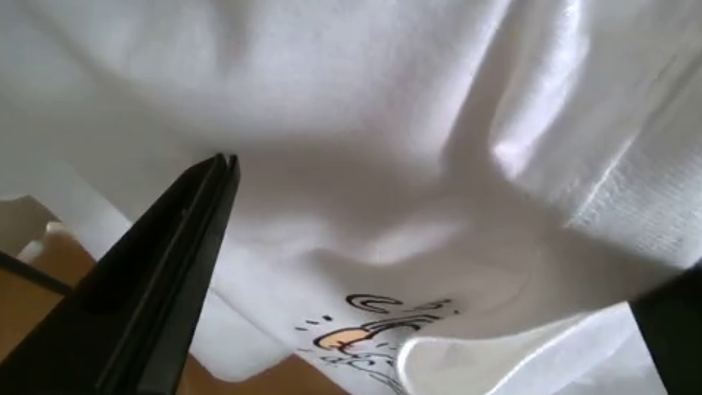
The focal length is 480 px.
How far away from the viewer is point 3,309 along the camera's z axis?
127.8 centimetres

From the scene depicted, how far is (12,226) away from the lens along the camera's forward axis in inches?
46.89

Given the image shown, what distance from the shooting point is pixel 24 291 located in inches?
50.78

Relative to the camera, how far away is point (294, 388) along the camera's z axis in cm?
117.7

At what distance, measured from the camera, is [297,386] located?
3.867 feet
